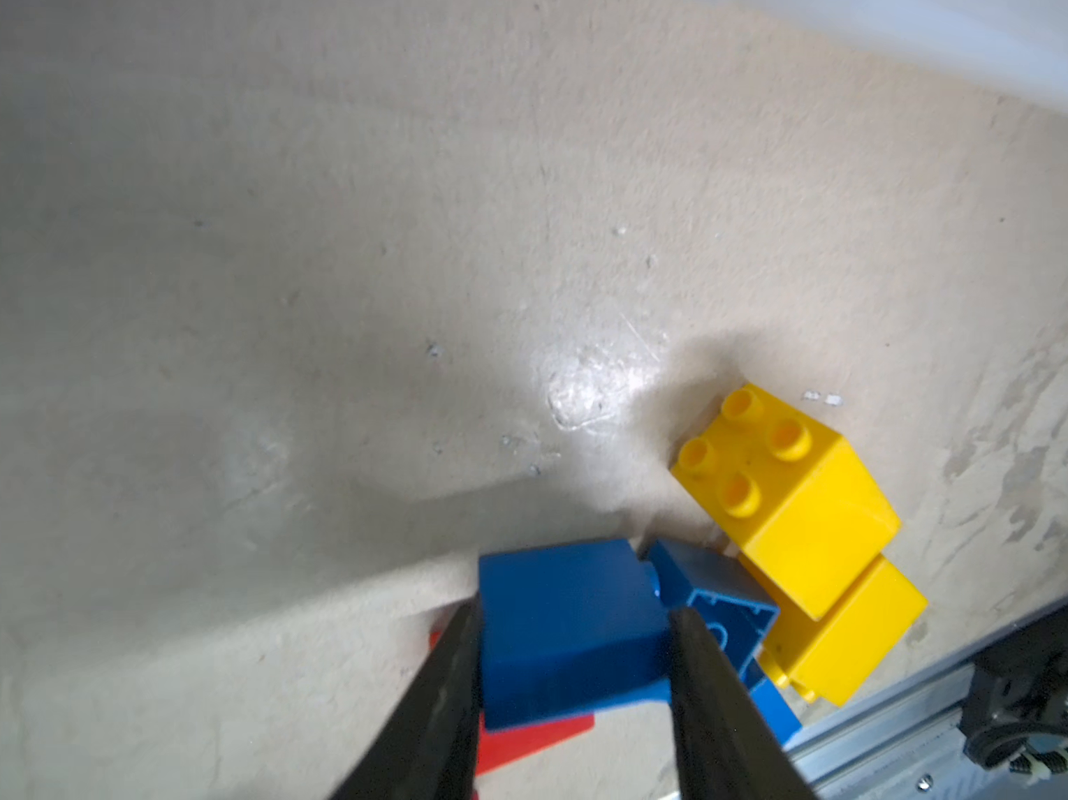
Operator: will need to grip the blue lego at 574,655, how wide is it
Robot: 1.4 inches
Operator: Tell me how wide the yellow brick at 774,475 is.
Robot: 1.2 inches
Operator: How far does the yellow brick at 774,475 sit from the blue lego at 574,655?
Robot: 2.2 inches
